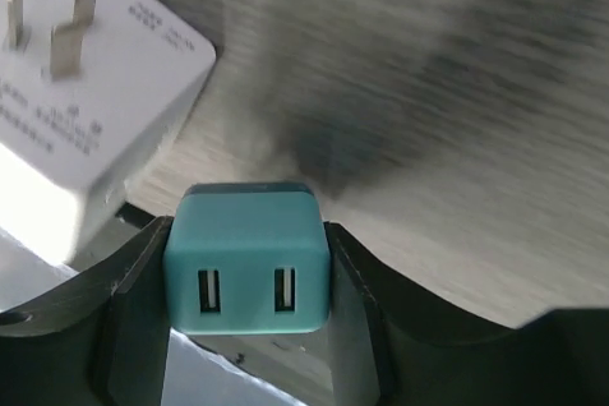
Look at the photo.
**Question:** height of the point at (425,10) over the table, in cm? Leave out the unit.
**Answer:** 0.0

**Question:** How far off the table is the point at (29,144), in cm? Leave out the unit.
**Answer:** 5.5

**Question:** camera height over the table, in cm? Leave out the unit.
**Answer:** 9.6

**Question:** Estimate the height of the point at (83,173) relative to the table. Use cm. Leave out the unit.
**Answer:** 5.3

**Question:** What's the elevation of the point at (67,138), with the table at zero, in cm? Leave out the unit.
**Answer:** 4.8

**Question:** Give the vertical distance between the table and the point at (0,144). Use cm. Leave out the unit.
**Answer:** 5.9

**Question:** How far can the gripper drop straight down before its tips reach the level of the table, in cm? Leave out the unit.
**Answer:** 2.3

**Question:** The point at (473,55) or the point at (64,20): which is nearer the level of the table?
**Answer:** point at (473,55)

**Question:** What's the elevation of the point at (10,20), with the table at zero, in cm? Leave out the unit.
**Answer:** 3.6

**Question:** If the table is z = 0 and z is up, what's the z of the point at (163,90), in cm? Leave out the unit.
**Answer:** 2.2

